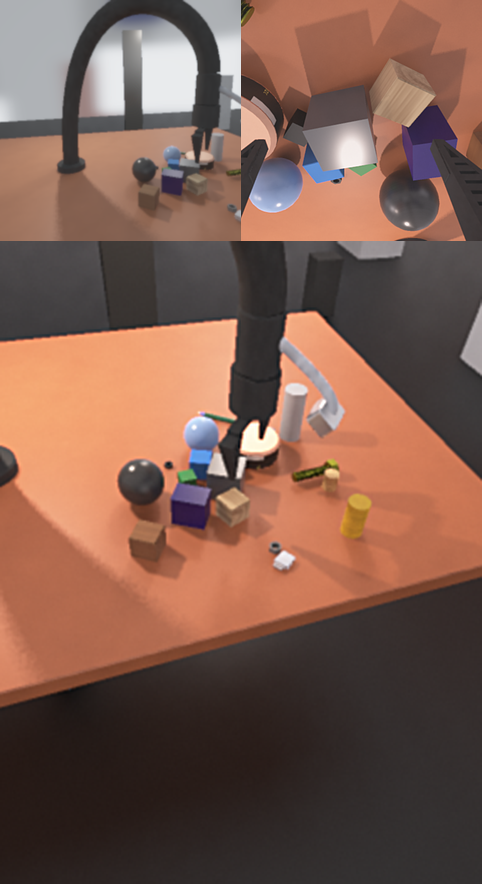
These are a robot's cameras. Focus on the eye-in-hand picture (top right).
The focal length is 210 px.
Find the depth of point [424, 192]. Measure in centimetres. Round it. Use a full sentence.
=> The estimated depth of point [424, 192] from the camera is 21 centimetres.
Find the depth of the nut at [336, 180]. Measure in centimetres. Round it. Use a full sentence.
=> The estimated depth of the nut at [336, 180] from the camera is 26 centimetres.
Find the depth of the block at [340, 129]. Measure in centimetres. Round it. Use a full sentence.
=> The estimated depth of the block at [340, 129] from the camera is 15 centimetres.
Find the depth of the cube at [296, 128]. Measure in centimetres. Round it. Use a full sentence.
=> The estimated depth of the cube at [296, 128] from the camera is 18 centimetres.
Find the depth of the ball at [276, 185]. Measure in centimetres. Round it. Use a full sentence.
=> The estimated depth of the ball at [276, 185] from the camera is 19 centimetres.
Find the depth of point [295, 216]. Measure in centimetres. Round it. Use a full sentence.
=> The estimated depth of point [295, 216] from the camera is 32 centimetres.
